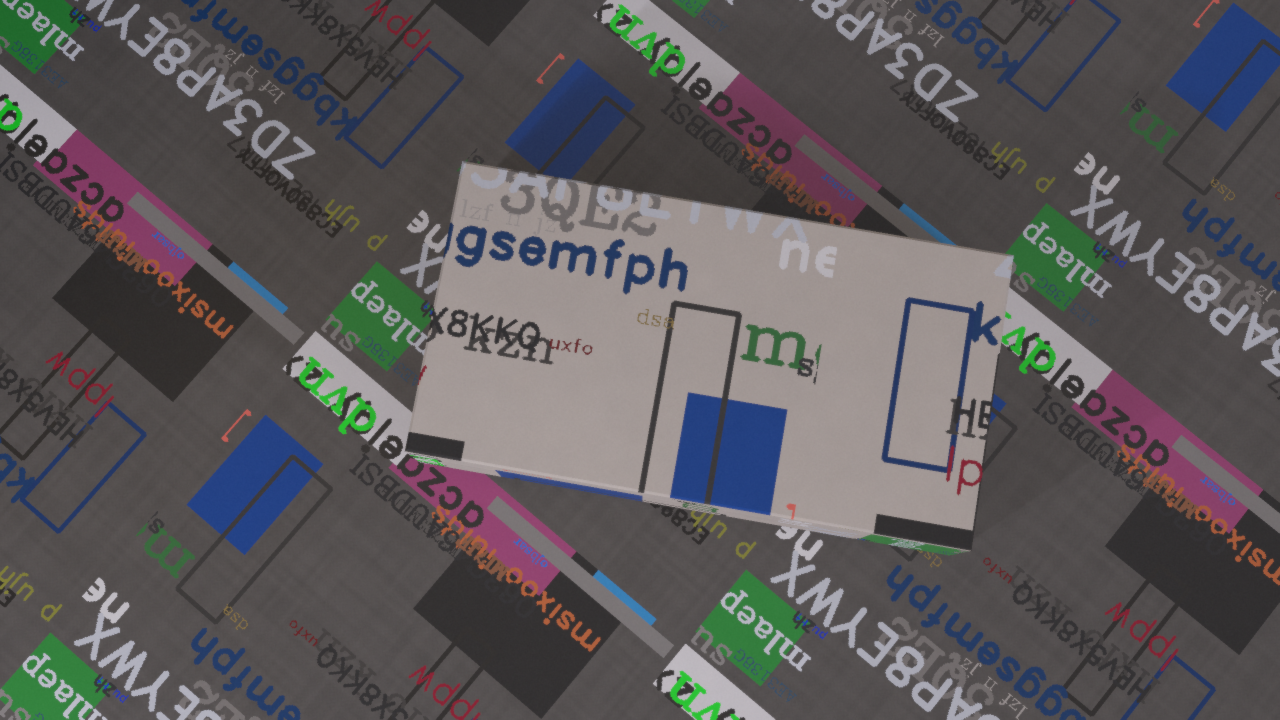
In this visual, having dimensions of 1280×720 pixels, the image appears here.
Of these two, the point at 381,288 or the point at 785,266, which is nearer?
the point at 785,266

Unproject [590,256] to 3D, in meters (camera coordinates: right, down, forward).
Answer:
(-0.015, -0.032, 0.504)

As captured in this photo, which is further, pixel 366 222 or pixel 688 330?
pixel 366 222

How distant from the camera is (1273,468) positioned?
0.532 metres

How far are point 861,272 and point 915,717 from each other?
0.465ft

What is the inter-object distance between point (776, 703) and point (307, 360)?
0.613 ft

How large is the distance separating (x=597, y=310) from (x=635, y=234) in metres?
0.026

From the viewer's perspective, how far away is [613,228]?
0.506 metres

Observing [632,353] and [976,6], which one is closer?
[632,353]

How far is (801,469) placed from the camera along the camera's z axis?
49.4cm

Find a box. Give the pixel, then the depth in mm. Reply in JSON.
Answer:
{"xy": [712, 359], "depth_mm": 499}

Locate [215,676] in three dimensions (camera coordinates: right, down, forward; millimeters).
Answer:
(-134, 100, 521)

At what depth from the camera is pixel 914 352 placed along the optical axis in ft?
1.640

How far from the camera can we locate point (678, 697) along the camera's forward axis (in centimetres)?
52.0

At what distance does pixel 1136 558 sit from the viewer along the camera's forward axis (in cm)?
52.7

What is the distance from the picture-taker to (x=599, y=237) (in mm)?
505

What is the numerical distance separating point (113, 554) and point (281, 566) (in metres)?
0.054

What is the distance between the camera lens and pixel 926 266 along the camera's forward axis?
50.4cm
